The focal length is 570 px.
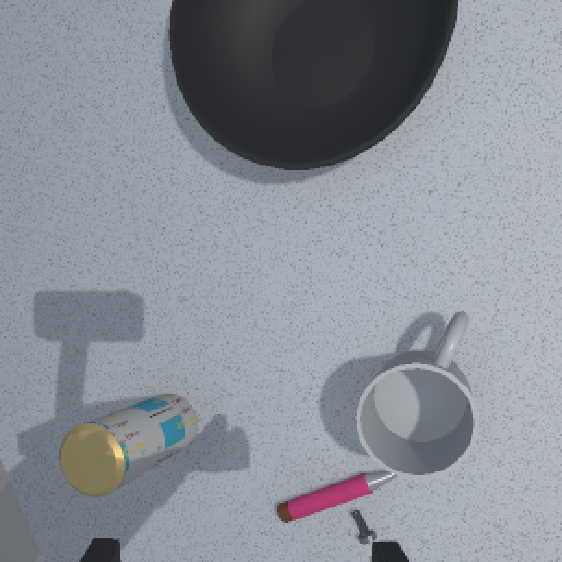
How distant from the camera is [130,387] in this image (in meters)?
0.512

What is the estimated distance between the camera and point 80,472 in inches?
14.65

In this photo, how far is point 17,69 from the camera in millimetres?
547

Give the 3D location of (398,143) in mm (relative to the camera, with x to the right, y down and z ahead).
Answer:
(88, -101, 456)

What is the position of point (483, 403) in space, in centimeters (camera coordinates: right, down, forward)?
(15.5, 9.5, 43.3)

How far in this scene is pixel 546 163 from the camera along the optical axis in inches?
16.90

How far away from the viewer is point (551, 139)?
0.429 m

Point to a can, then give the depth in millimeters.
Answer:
[126,444], 376 millimeters

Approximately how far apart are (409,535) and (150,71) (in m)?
0.446

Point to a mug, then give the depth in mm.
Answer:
(420, 411), 441 mm

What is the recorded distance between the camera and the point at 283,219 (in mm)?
478

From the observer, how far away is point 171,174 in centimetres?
50.5

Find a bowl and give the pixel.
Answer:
(315,10)

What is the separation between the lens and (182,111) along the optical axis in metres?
0.504

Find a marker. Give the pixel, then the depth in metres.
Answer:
(331, 496), 0.443 metres

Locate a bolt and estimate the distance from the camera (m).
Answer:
(363,529), 0.442 m
